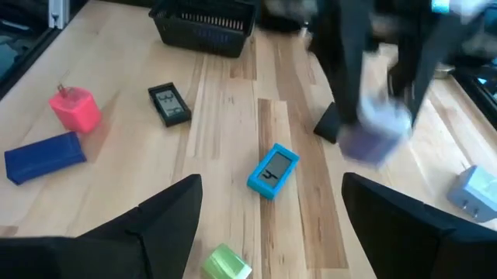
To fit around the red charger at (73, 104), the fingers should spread 4.1 cm.
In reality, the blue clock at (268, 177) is 3.5 cm wide.
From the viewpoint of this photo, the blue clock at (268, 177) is 28.3 cm away.
